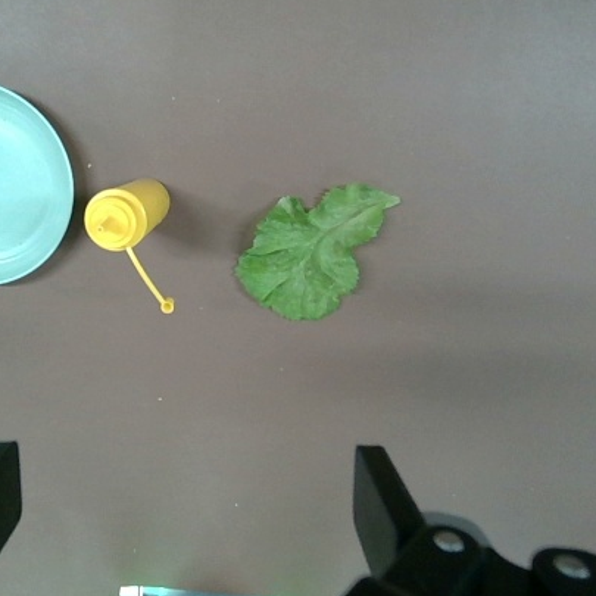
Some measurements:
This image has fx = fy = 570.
1. Would moving the green lettuce leaf a bit to the right, as the camera sees it, bring it sideways closer to the yellow squeeze bottle at (124, 218)?
A. yes
B. no
B.
2. In image pixel coordinates, with x growing rightward, does the yellow squeeze bottle at (124, 218) have a larger x value than the green lettuce leaf?
A. yes
B. no
B.
